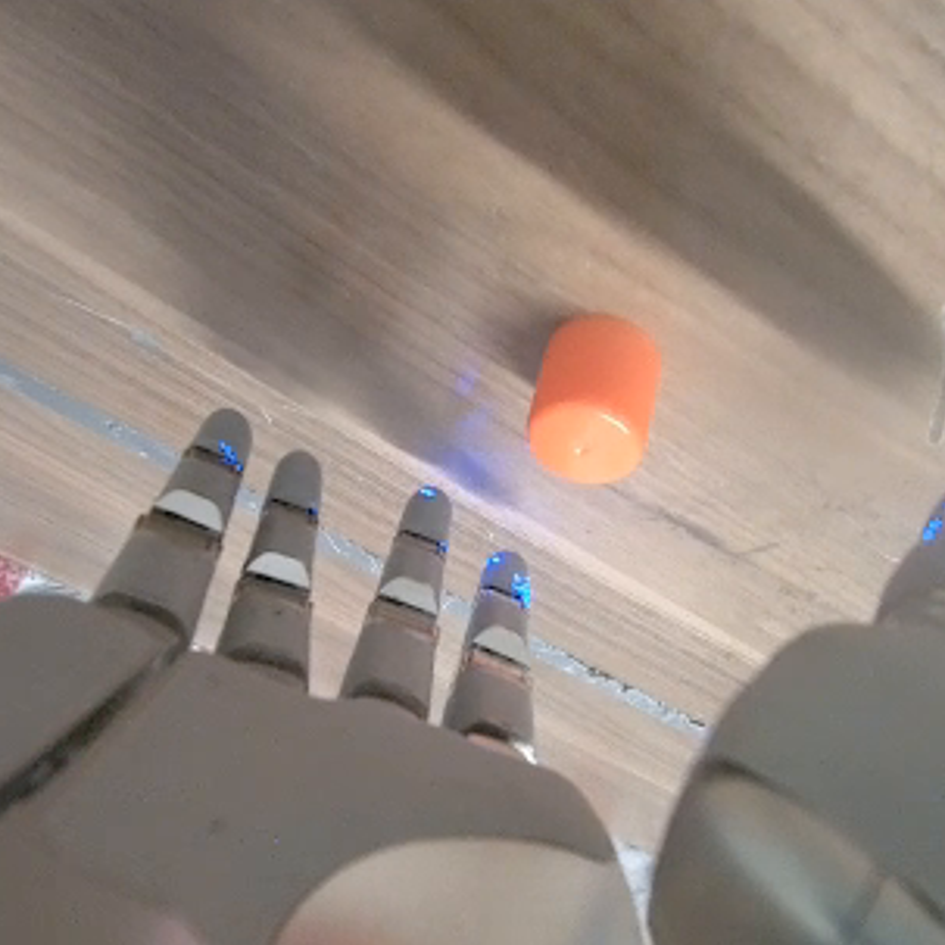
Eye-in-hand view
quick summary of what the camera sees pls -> A grey robotic hand is spread over a wood-look surface with a small orange cylindrical object lying just beyond its fingertips.
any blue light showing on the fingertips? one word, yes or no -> Yes
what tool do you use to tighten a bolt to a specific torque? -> A torque wrench
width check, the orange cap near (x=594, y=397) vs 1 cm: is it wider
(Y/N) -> Y
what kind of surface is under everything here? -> A light brown surface with a wood-grain look.
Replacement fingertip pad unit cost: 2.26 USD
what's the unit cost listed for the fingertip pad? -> 2.26 USD
